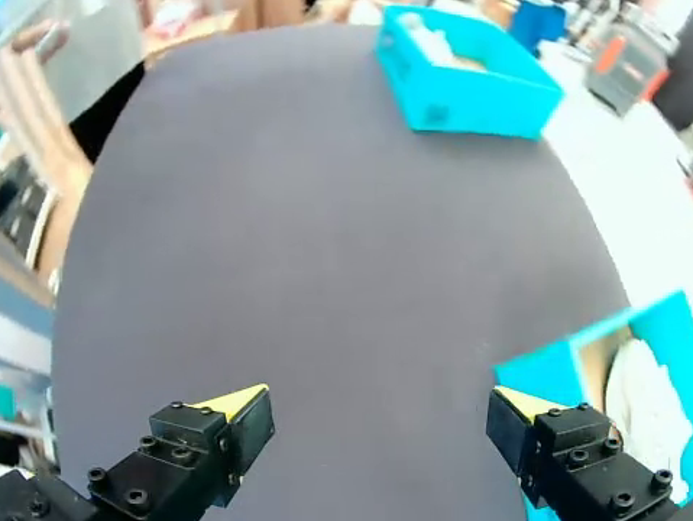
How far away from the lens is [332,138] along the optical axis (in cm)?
47.8

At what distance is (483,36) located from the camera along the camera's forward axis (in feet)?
1.99

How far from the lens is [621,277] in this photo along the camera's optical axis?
0.39 m

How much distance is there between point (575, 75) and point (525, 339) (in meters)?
4.51

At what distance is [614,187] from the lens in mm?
1678

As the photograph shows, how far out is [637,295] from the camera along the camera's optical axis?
1.218ft

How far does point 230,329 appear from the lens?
1.092ft

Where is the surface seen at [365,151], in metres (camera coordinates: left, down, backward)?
(-0.027, -0.175, -0.467)

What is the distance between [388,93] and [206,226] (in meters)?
0.43

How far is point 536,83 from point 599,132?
9.024 ft

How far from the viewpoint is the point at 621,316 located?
0.681 ft

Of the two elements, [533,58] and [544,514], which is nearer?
[544,514]

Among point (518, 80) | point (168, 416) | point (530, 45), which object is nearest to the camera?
point (168, 416)

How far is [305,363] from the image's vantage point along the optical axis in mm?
319

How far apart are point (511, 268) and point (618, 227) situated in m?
1.99

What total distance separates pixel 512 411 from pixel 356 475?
25.9 centimetres

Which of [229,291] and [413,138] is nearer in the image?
[229,291]

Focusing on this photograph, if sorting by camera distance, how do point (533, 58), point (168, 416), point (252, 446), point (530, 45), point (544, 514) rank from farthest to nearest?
point (530, 45), point (533, 58), point (544, 514), point (252, 446), point (168, 416)

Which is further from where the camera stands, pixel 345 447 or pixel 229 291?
pixel 229 291

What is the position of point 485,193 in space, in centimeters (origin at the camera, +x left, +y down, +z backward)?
(-21.8, -11.1, -44.2)

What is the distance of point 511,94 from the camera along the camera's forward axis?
0.42 meters

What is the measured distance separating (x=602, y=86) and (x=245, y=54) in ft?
13.34

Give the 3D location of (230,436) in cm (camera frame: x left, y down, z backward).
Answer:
(3.8, 5.3, -7.9)
